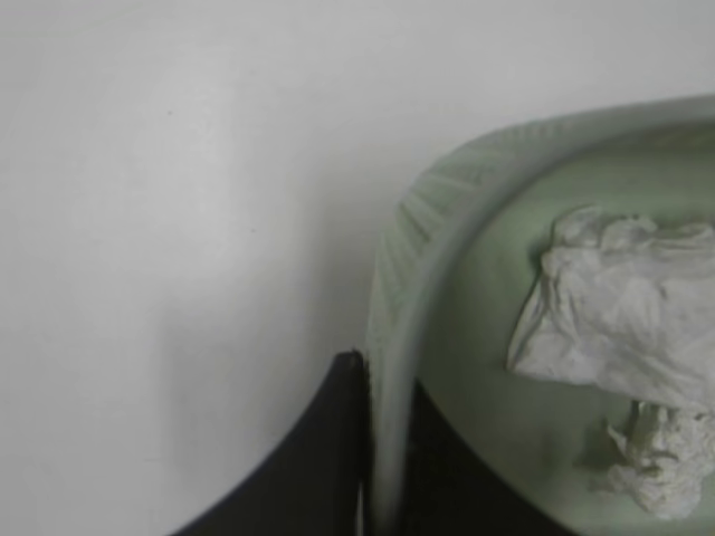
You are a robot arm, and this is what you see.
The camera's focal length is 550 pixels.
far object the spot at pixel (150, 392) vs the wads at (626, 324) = spot at pixel (150, 392)
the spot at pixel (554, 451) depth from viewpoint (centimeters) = 17.6
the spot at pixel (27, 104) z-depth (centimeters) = 17.3
